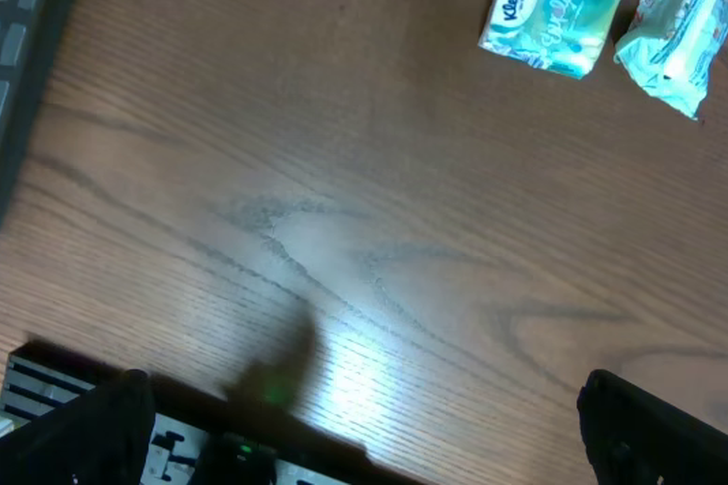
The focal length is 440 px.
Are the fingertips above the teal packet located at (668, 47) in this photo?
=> no
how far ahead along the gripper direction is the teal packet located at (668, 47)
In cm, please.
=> approx. 21 cm
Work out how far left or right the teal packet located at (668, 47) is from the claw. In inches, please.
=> right: 7 in
